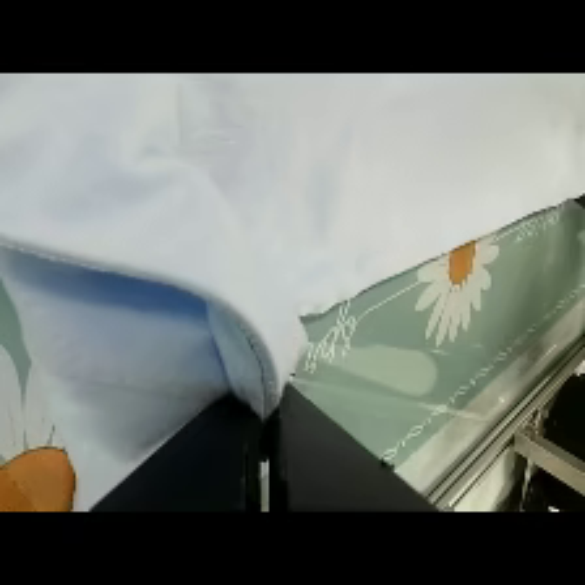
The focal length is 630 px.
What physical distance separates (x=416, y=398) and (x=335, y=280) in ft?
0.488

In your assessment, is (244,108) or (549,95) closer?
(244,108)

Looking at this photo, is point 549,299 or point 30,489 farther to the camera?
point 549,299

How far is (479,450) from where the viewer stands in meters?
0.526

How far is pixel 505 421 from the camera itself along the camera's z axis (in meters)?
0.562

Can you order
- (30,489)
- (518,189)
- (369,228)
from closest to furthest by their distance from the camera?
(30,489), (369,228), (518,189)

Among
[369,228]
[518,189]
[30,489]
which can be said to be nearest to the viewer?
[30,489]

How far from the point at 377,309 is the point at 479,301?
14.3 cm

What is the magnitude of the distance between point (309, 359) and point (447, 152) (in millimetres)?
157

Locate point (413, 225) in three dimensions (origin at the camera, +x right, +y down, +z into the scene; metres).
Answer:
(0.083, -0.045, 0.368)

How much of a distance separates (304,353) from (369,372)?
70mm

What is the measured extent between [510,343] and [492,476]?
0.125m

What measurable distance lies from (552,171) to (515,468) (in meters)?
0.295

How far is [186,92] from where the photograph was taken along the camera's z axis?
22.4 cm

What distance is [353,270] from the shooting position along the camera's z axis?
0.330 metres

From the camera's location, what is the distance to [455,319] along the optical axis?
1.464ft

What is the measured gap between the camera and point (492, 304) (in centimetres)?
49.1

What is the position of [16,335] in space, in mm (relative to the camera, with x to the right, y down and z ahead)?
(-81, 10, 198)

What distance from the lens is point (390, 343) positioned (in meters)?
0.382

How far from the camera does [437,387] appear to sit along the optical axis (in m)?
0.450

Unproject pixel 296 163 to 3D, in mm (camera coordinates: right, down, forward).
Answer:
(11, -62, 278)

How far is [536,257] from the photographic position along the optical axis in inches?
21.25

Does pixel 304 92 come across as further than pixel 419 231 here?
No
